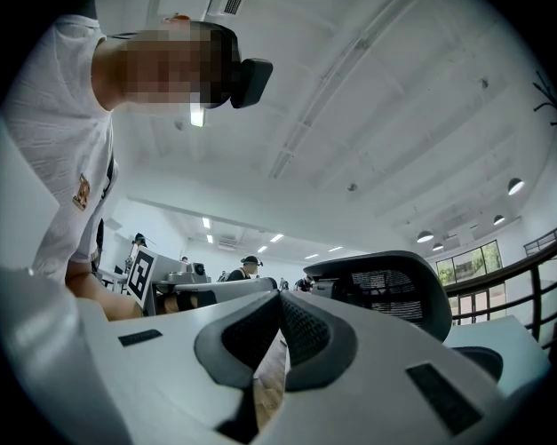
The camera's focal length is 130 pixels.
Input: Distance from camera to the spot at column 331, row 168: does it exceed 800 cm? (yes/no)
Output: no
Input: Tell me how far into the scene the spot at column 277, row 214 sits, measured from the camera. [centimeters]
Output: 319.5
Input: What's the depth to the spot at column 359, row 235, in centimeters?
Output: 389.8
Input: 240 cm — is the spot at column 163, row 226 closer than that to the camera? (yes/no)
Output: no
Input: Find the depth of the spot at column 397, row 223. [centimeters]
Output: 455.5
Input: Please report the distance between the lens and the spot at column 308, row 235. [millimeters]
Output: 3324
